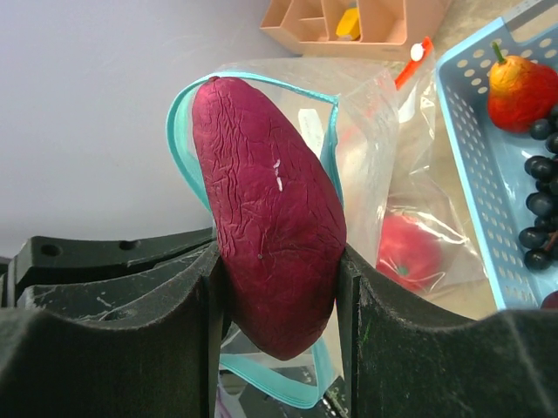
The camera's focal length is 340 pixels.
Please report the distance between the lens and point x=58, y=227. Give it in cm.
61.1 cm
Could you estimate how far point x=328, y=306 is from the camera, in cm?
12.0 cm
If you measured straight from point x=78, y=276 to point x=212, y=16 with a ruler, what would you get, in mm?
592 mm
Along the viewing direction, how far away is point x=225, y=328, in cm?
12.8 cm
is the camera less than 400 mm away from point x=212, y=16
no
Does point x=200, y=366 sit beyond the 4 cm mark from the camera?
yes
